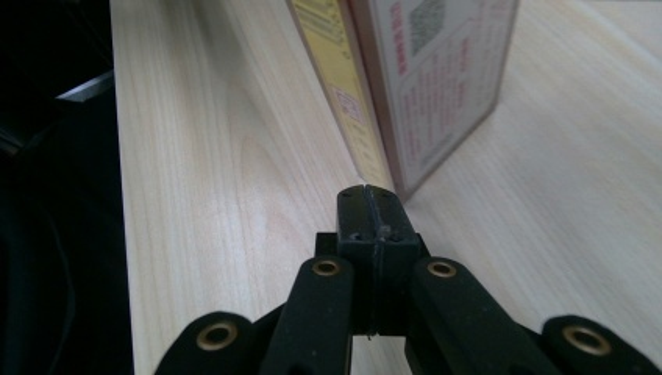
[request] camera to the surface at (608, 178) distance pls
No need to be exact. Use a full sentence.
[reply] The z-distance from the camera to the surface at (608, 178) is 11 centimetres.
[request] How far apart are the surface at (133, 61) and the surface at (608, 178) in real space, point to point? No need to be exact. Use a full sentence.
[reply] From the surface at (133, 61) to the surface at (608, 178) it is 25 centimetres.
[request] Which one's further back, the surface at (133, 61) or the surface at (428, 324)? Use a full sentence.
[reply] For the surface at (133, 61) versus the surface at (428, 324), the deeper object is the surface at (133, 61).
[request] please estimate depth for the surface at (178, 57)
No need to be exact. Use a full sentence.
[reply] The distance between the lens and the surface at (178, 57) is 20 centimetres.
